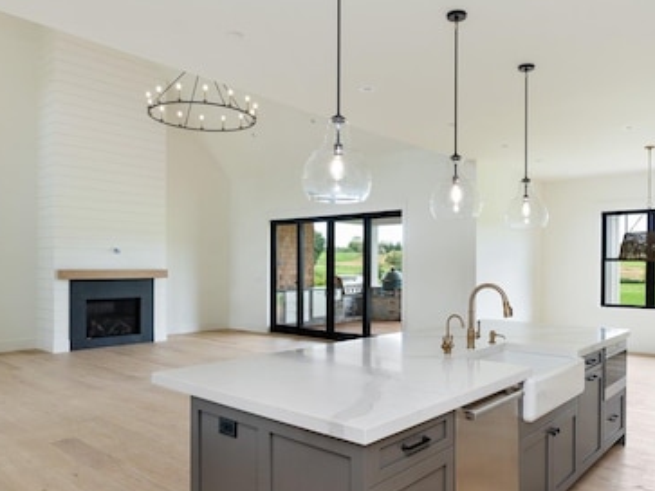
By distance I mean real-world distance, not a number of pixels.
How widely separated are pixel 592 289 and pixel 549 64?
560 centimetres

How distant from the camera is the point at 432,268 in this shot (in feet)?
25.8

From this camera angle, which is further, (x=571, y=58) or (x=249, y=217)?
(x=249, y=217)

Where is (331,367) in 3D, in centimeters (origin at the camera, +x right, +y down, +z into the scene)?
(2, 56, 241)

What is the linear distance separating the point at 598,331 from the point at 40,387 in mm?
5562

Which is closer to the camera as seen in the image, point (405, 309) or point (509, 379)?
point (509, 379)

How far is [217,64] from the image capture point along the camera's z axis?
4316 millimetres

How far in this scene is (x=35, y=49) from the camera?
8.50 meters

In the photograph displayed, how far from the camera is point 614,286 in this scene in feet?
27.2

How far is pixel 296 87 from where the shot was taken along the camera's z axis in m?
4.77

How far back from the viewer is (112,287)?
28.3 ft

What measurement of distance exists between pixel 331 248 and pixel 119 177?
3561 millimetres

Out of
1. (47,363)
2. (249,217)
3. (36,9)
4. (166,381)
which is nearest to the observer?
(166,381)

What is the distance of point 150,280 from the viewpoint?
9.10 metres

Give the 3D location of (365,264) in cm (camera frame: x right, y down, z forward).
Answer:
(68, 34, 899)

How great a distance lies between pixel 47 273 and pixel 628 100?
7850mm

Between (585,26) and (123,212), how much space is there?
24.3 feet

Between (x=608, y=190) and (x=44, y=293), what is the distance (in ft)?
29.3

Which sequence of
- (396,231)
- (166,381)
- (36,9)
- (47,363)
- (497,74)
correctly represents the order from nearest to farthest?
1. (166,381)
2. (36,9)
3. (497,74)
4. (47,363)
5. (396,231)

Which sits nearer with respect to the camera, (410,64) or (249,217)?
(410,64)

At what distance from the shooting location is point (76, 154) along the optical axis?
27.3 feet

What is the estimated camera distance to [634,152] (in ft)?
21.7

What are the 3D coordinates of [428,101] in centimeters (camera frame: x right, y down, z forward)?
(97, -135, 500)
